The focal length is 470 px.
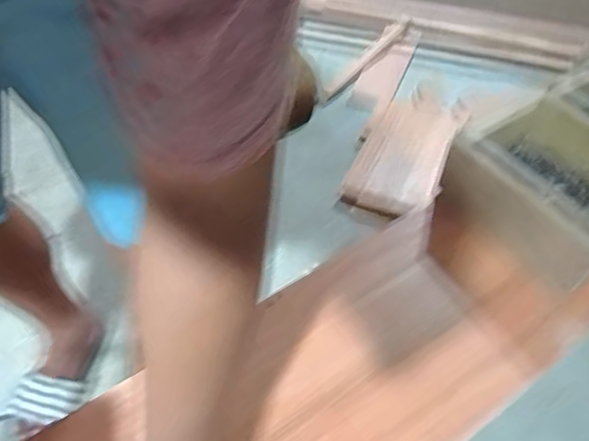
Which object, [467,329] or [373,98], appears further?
[373,98]

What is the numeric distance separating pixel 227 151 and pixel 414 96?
4.318ft

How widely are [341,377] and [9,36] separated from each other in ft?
1.50

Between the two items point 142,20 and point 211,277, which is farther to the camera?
point 211,277

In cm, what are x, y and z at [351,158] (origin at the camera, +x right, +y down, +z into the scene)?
(15.5, -17.0, 127.1)

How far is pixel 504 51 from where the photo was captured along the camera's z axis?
5.102 feet

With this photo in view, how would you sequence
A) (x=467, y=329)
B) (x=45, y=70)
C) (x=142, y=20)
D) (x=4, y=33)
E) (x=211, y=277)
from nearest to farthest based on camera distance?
(x=142, y=20)
(x=211, y=277)
(x=4, y=33)
(x=45, y=70)
(x=467, y=329)

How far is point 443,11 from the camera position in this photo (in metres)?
1.72

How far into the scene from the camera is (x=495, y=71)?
1.48 m

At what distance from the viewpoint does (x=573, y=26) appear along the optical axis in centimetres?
158.5

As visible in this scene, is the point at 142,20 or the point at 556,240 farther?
the point at 556,240

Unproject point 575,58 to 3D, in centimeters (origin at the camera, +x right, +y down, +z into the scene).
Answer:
(87.8, -50.7, 145.8)

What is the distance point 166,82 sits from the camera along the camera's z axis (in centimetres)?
19.7

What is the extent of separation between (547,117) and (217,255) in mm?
563

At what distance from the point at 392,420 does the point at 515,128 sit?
1.493 ft

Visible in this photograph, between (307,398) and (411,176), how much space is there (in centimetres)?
79.0

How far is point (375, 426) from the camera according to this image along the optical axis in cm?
48.2

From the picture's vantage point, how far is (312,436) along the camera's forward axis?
0.48 meters

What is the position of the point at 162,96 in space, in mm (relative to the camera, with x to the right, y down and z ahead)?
(-57, -54, 203)

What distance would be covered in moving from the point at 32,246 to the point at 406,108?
42.81 inches

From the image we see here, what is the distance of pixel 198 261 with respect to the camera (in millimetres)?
282

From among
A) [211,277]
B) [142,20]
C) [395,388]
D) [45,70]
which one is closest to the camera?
[142,20]

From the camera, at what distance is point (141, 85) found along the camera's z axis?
20.1cm
